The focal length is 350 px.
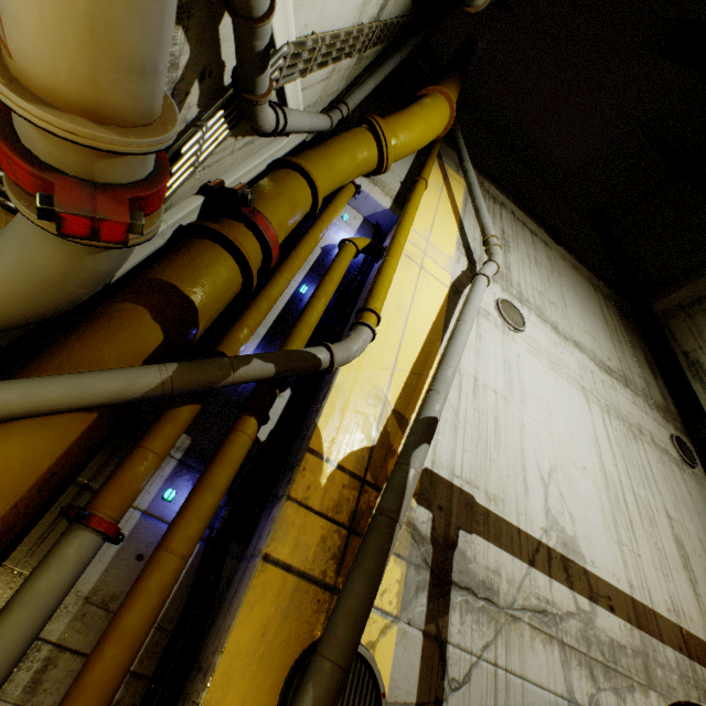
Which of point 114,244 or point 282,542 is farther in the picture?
point 282,542

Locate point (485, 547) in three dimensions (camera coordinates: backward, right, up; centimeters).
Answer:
(-383, 144, -211)

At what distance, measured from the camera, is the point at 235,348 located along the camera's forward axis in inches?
138

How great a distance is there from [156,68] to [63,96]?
333 mm

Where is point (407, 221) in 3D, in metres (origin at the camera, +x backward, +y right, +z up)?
(-5.89, 0.91, 2.20)

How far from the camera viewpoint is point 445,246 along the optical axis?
7.14m

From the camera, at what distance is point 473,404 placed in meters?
5.00

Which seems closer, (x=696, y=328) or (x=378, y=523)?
(x=378, y=523)

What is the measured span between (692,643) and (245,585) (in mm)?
6399

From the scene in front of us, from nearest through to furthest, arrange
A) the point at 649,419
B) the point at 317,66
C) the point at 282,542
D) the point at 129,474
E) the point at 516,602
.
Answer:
the point at 129,474
the point at 282,542
the point at 516,602
the point at 317,66
the point at 649,419

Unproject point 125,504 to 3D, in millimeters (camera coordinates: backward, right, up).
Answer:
(-2447, -1579, -1052)

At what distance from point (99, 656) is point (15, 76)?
2.84 metres

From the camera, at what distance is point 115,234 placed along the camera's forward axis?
1536 mm

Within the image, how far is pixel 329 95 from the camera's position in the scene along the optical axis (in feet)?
21.0

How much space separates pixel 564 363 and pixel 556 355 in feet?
0.76

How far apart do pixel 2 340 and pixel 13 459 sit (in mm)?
1097

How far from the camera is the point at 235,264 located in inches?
147

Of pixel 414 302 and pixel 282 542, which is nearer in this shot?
pixel 282 542

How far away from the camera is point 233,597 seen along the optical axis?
8.59ft

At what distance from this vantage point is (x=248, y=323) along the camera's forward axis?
146 inches

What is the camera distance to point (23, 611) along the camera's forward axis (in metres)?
1.95

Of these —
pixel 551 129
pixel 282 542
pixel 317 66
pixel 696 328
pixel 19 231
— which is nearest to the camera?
pixel 19 231

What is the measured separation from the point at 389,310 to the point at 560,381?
409 centimetres
